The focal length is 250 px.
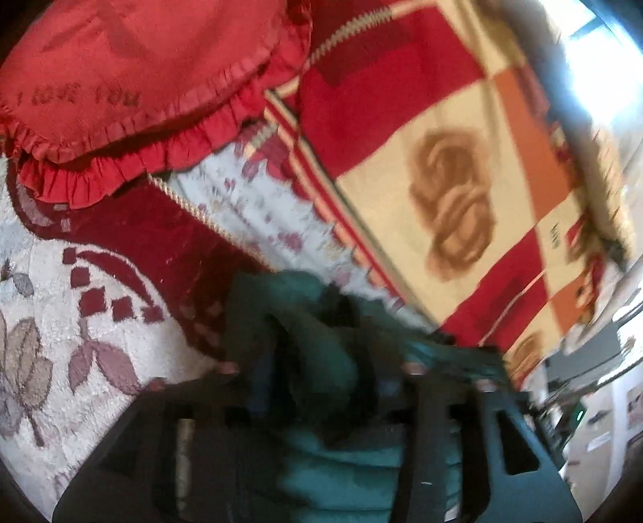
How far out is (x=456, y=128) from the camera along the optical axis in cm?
24.7

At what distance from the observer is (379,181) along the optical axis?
0.877 feet

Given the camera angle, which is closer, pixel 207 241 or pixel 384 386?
pixel 384 386

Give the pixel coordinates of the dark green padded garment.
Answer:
(322,451)

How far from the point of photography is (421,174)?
272 mm

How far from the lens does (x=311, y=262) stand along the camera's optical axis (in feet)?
0.968

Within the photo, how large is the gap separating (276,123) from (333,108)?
6.4 cm

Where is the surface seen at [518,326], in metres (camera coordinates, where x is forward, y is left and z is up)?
(0.410, -0.450, -0.142)

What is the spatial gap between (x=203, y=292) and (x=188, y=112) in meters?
0.179

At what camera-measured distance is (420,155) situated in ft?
0.865

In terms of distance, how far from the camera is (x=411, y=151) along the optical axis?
260 mm

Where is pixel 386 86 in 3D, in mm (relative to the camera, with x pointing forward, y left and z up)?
(220, -77, 200)

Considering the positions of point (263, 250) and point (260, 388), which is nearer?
point (260, 388)

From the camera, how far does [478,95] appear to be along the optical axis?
218mm

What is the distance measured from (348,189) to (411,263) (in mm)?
128

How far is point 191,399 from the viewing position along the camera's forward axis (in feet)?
0.202

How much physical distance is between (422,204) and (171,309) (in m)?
0.303

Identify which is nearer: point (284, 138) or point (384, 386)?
point (384, 386)
